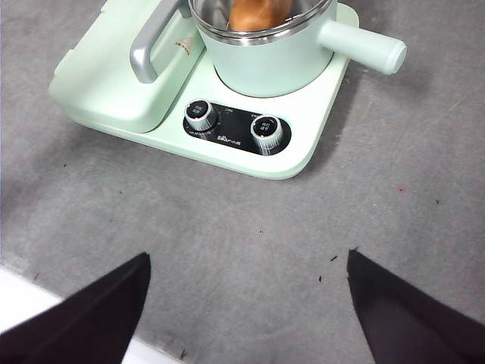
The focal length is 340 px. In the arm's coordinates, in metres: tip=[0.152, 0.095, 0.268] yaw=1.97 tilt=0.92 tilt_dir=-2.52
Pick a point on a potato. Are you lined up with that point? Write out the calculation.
Potato: pixel (256, 14)
Where the gripper would land if lowered straight down: (317, 335)
Gap right in the picture ≈ -0.023 m
Gap up in the picture ≈ 0.291 m
Picture right, in the arm's axes = (cos(yaw), sin(yaw)) = (cos(1.97), sin(1.97)) = (-0.389, 0.921)
Picture up, in the arm's axes = (-sin(yaw), cos(yaw)) = (-0.921, -0.389)
Move = gap right · picture right + gap up · picture up = -0.023 · (-0.389, 0.921) + 0.291 · (-0.921, -0.389) = (-0.259, -0.134) m
Target = tip + move = (0.152, 0.095) + (-0.259, -0.134) = (-0.107, -0.039) m
Distance to move = √((-0.259)² + (-0.134)²) = 0.292 m
Lined up (within 0.02 m)? 0.292 ≥ 0.02, so no
